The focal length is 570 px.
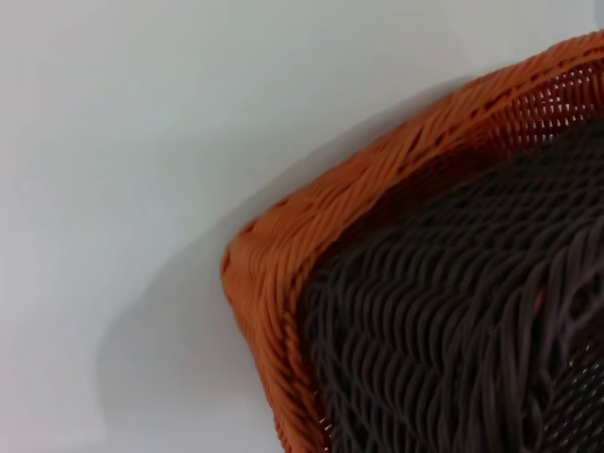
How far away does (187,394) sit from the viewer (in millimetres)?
305

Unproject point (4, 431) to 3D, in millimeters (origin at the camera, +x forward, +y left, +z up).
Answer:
(249, 132, -88)

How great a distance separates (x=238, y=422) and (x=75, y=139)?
18.4 cm

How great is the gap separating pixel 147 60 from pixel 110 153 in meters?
0.043

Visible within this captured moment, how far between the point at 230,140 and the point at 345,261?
0.107 metres

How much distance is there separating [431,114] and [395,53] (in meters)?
0.088

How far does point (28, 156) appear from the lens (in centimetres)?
22.9

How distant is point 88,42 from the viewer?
232mm

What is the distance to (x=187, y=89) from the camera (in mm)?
264

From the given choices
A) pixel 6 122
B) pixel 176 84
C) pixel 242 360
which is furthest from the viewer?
pixel 242 360

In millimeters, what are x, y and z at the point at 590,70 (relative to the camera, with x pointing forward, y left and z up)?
(355, -173, 97)

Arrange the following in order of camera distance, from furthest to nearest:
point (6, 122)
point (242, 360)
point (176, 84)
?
1. point (242, 360)
2. point (176, 84)
3. point (6, 122)

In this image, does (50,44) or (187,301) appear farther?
(187,301)

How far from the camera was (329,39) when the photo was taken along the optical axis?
30.8cm

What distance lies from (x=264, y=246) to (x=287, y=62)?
0.346 feet

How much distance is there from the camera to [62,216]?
24.3 cm

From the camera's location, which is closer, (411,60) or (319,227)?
(319,227)

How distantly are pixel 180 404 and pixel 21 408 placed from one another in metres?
0.079

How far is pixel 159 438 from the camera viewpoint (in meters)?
0.300

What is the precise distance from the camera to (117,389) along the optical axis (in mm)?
279

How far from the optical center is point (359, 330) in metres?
0.192

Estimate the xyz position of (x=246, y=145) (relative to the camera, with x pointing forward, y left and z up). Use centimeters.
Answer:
(29.1, 3.2, 4.2)

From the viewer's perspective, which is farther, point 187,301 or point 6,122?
point 187,301
